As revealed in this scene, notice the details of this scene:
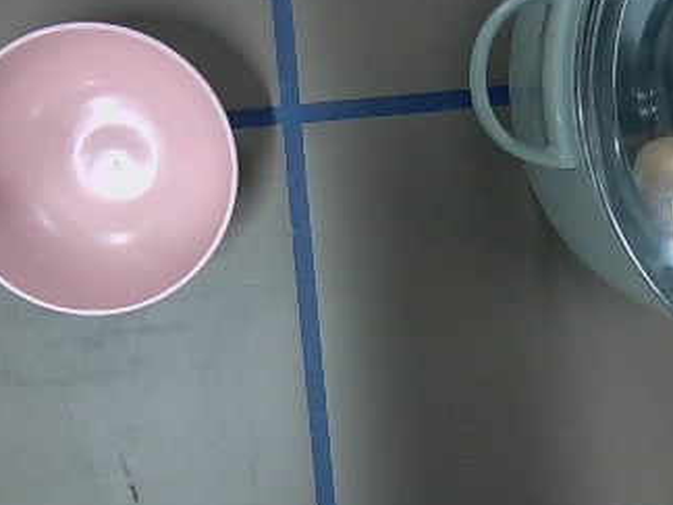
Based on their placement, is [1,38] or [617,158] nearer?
[617,158]

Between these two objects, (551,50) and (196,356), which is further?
(196,356)

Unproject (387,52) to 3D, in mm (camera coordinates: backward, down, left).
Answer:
(-485, -102, -26)

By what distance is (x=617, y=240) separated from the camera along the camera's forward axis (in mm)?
364

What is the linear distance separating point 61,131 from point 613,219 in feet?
0.91

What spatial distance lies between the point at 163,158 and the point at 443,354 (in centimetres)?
17.9

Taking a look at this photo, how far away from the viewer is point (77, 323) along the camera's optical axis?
0.51 metres

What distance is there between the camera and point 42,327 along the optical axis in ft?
1.67

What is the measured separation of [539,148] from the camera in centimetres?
39.7

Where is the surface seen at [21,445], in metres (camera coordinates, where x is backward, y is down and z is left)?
(-0.520, 0.103, 0.168)

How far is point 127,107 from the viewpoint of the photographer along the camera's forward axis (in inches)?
19.00

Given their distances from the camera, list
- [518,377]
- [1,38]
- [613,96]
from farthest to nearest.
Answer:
1. [518,377]
2. [1,38]
3. [613,96]

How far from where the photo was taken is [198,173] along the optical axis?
47.8 cm

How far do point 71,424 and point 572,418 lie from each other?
0.876 feet

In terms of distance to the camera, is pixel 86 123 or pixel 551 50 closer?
pixel 551 50

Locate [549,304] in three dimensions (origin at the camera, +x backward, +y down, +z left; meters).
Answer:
(-0.507, 0.027, -0.112)

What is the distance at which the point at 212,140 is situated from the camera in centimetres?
46.2

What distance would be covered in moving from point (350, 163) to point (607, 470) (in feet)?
0.71

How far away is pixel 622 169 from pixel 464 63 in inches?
5.56

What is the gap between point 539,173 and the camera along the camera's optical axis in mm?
441

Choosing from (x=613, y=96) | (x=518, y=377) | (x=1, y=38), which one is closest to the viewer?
(x=613, y=96)

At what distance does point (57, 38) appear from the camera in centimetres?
43.4

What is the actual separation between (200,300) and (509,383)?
170 mm
